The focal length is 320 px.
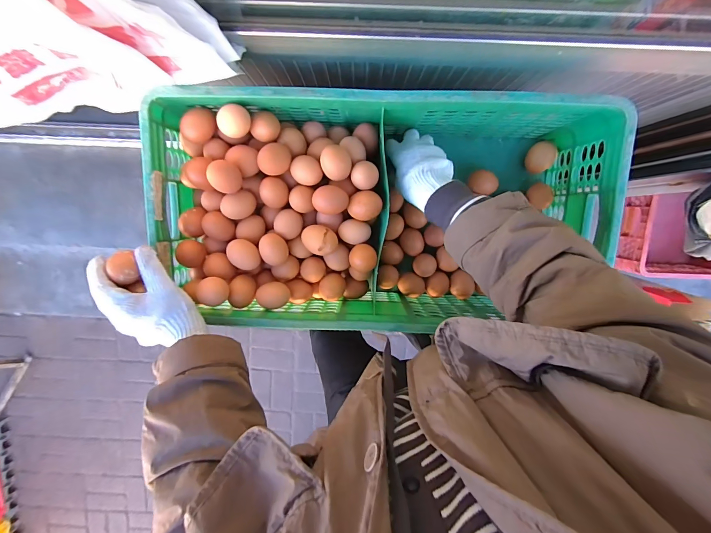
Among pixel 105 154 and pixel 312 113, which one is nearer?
pixel 312 113

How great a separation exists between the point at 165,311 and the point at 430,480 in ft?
1.187

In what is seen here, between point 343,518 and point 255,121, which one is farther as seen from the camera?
point 255,121

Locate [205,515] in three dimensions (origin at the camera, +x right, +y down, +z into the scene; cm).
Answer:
(-11.5, 19.0, 24.7)

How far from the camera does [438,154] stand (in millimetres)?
506

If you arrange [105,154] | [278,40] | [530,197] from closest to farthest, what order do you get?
[278,40], [530,197], [105,154]

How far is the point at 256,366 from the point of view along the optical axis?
1.577 m

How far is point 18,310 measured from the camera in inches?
53.27

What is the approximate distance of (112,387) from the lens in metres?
1.469

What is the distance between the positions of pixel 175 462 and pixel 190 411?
0.162ft

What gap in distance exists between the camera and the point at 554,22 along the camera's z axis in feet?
1.198

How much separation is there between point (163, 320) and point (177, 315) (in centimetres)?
1.7

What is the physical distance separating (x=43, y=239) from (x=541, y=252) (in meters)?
1.625

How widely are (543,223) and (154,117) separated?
51.2cm

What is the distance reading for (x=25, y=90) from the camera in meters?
0.403

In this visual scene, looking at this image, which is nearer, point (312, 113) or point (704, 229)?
point (312, 113)

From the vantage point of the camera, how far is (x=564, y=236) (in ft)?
1.119

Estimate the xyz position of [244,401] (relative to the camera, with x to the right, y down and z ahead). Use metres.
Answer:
(-0.139, 0.169, 0.406)

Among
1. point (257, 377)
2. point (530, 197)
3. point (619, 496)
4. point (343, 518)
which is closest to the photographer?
point (619, 496)

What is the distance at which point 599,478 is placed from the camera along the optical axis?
185mm

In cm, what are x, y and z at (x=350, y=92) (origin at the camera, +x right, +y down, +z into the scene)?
(-0.7, -22.3, 41.5)

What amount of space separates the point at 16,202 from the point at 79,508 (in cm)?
142.0

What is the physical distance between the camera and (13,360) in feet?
4.769
